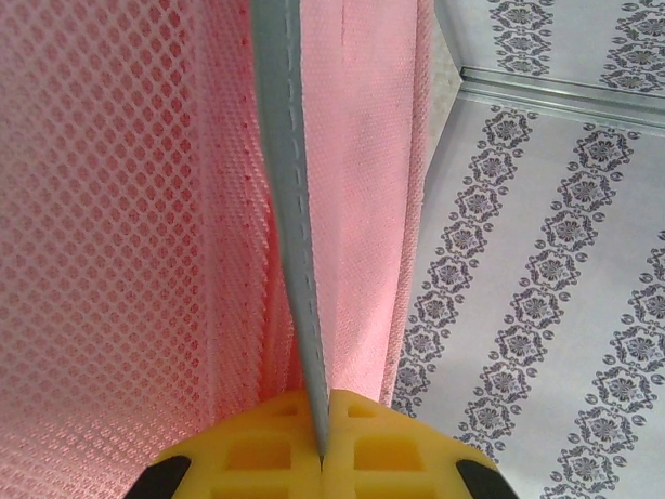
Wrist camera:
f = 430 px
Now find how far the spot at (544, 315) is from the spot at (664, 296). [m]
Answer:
0.144
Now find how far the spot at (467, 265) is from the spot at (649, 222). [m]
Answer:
0.241
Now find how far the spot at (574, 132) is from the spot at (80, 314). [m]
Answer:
0.698
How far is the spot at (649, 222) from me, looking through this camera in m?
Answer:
0.577
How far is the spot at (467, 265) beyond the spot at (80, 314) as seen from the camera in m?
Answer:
0.588
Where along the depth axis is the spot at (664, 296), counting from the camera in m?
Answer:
0.562
